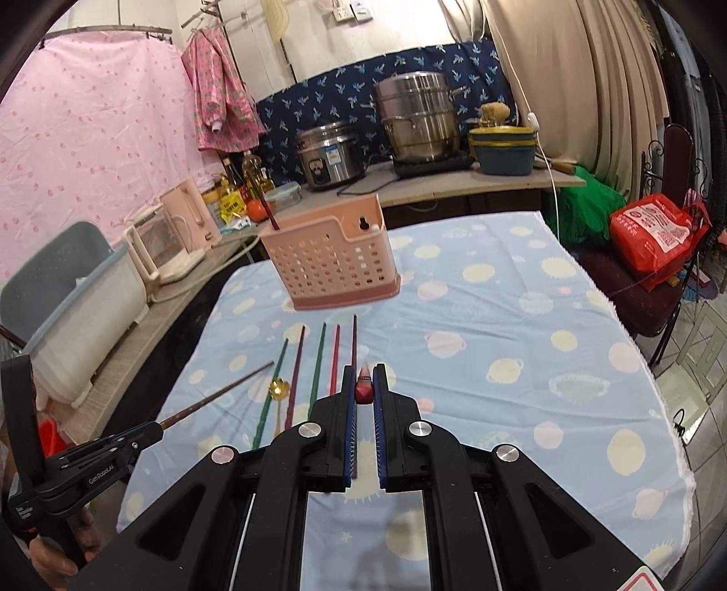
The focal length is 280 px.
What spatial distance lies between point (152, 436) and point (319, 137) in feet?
3.48

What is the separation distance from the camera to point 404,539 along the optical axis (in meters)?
0.17

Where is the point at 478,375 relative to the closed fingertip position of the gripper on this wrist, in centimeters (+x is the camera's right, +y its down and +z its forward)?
(11.9, 3.8, 14.8)

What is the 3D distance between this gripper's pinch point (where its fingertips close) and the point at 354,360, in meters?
0.22

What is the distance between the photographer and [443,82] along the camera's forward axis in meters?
0.69

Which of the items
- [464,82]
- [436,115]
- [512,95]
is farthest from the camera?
[464,82]

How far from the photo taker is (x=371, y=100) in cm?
101.8

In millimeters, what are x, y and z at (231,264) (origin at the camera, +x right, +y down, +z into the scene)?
(-426, -131, 818)

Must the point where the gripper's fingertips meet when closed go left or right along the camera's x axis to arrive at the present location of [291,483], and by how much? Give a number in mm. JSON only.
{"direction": "left", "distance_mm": 18}

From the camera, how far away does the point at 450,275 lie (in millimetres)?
434

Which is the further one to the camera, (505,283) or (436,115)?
(436,115)

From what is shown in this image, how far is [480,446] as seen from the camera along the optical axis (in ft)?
0.71

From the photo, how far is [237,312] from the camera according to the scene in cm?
54.2

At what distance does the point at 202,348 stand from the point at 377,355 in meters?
0.35

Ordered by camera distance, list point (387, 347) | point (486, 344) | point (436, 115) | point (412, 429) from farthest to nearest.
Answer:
point (436, 115), point (387, 347), point (486, 344), point (412, 429)

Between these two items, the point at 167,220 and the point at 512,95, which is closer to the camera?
the point at 167,220

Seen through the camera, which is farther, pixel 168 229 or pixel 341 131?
pixel 341 131

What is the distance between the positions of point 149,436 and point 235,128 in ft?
4.51

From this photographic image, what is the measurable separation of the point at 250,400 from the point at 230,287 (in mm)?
402

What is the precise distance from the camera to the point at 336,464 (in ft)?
0.21

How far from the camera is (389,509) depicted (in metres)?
0.19

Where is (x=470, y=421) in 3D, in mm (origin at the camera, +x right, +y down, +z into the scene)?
(99, 110, 240)

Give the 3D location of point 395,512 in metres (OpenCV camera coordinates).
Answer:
(0.025, 0.173, 0.190)

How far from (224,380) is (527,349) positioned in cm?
42.0

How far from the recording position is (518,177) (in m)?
0.70

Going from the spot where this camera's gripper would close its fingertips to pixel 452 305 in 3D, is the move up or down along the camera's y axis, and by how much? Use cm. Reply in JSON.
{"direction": "up", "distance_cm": 3.7}

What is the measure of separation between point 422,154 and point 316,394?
849 mm
